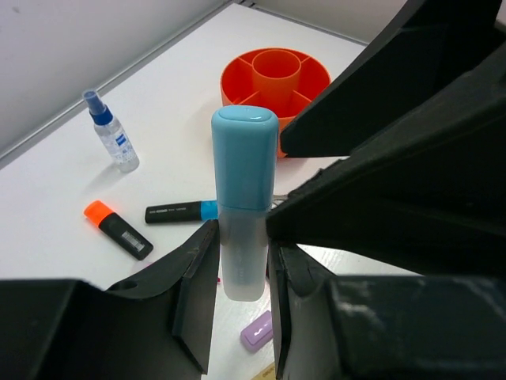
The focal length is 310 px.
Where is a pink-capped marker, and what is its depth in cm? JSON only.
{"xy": [257, 334], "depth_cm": 32.4}
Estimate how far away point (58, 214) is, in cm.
40.8
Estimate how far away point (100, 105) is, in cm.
35.8
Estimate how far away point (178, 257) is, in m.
0.097
